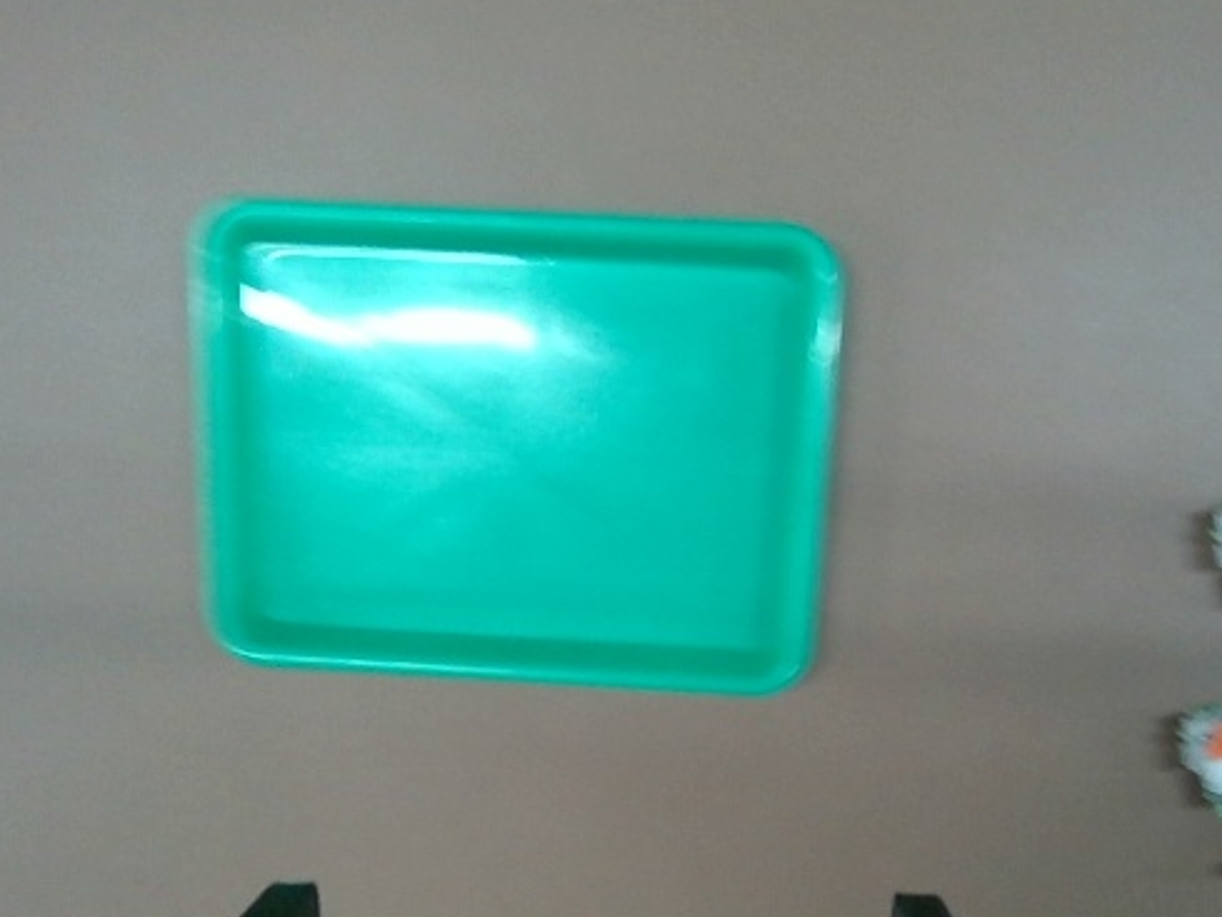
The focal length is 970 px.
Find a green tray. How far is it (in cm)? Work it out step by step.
Location: (523, 448)
Edges: (199, 424), (830, 463)
Span in pixels = √((830 - 199)² + (463 - 424)²) = 632 px
Real span ≈ 34.1 cm
Distance = focal length × real span / span in pixels = 970 × 34.1 / 632 = 52.3 cm
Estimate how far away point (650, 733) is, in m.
0.576
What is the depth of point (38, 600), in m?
0.566
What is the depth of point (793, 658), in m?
0.541
